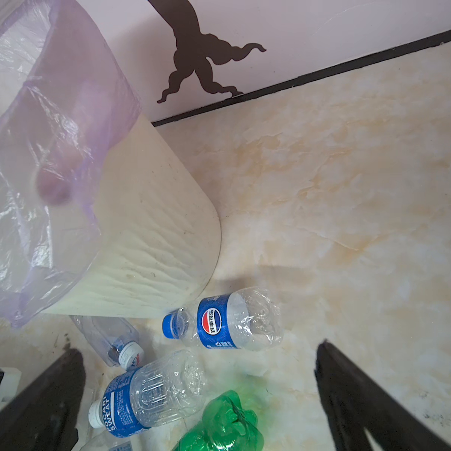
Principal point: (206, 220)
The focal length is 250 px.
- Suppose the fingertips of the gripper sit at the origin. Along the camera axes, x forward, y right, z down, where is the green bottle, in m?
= 0.150, 0.027, 0.146
